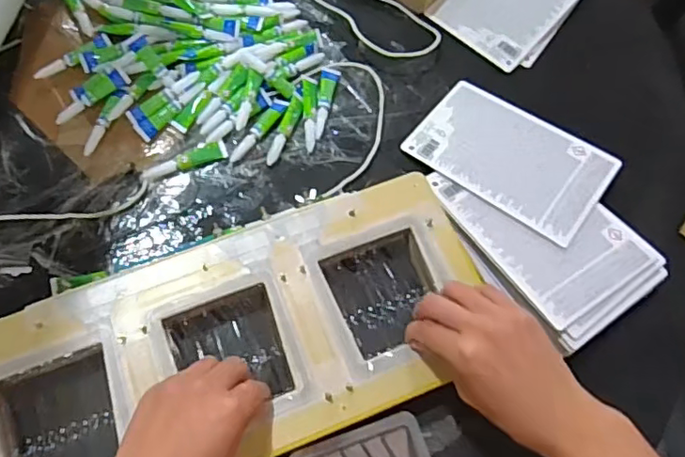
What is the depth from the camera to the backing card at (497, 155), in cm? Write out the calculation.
Edges: (431, 110), (594, 207)
True span across the view ~ 18.2 cm
Span in pixels = sqrt((594 - 431)**2 + (207 - 110)**2) = 190 px
Focal length ~ 570 px
Distance from the camera = focal length * true span / span in pixels = 570 * 18.2 / 190 = 54.6 cm
